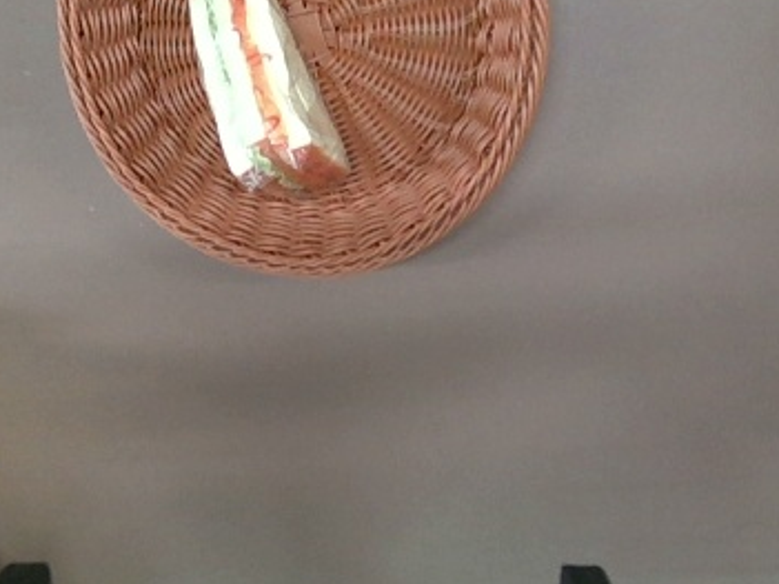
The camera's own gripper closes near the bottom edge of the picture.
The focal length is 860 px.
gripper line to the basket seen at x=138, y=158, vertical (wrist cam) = 0.08 metres up
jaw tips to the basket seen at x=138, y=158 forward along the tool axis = 0.41 metres
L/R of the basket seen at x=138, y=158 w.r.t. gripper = left
